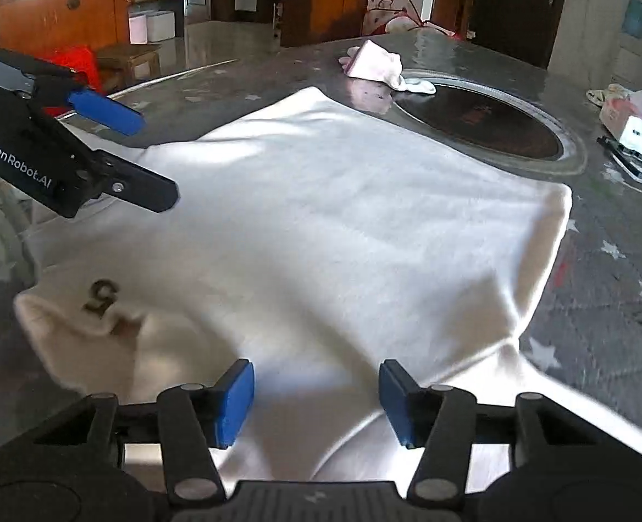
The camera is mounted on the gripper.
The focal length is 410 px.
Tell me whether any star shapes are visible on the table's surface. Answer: Yes, there are stars.
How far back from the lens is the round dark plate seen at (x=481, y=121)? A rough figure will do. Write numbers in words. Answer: forty-five centimetres
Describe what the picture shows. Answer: Black robot grippers with blue tips are positioned around a white piece of fabric spread on a dark, star-patterned table, with a small white and pink cloth item behind it and wooden furniture in the background.
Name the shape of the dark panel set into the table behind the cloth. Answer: Round
